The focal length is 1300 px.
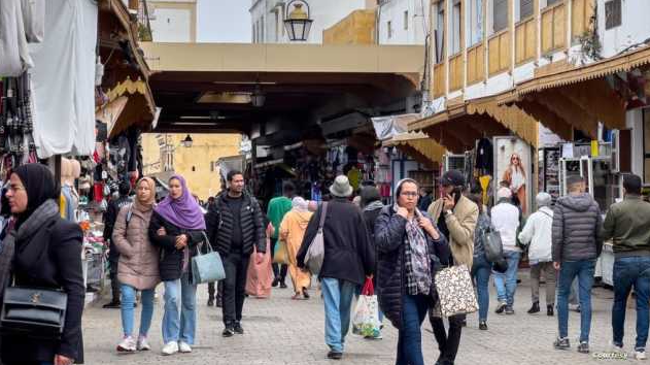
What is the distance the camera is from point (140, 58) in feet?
70.0

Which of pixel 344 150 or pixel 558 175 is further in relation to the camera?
pixel 344 150

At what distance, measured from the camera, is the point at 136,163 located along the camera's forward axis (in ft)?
110

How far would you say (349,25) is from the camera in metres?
40.1

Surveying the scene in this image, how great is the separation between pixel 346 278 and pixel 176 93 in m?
28.6

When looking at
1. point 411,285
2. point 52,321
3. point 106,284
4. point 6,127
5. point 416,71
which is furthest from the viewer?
point 416,71

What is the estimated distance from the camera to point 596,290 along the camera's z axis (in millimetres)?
21001

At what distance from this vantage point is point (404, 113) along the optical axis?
34720 millimetres

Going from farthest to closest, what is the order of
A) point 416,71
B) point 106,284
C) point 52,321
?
1. point 416,71
2. point 106,284
3. point 52,321

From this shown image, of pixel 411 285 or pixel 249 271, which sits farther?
pixel 249 271

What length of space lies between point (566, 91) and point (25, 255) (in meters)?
14.9

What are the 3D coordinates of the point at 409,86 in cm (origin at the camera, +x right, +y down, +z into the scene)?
(221, -252, 3391)

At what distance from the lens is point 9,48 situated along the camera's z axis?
936 centimetres

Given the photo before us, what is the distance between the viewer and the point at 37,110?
13523mm

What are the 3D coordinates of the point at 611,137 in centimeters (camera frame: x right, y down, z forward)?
(459, -72, 2077)

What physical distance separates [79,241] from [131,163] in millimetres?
24669

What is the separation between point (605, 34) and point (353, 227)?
9829 millimetres

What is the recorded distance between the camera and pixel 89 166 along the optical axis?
19061 mm

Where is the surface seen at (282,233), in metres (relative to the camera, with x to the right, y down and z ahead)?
(-0.63, 0.76, 19.36)

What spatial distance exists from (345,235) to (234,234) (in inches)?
77.2

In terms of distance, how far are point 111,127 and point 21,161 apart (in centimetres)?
959

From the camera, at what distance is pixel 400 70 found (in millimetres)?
32158

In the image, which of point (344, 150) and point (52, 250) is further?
point (344, 150)
